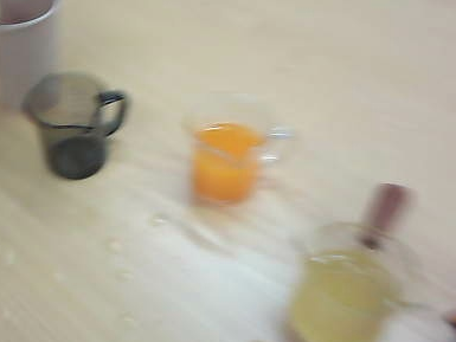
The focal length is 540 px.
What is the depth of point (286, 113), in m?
0.449
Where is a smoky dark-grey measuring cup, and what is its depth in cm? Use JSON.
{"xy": [76, 127], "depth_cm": 36.9}
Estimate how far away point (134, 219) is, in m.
0.389
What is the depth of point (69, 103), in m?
0.403
